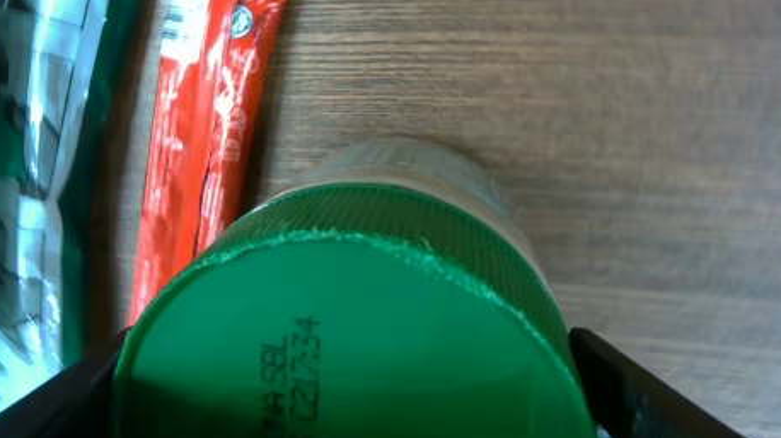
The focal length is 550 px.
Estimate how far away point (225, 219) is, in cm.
14.6
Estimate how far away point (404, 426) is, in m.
0.068
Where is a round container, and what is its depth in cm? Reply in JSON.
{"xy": [353, 340], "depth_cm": 6.7}
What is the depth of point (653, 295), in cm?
14.2
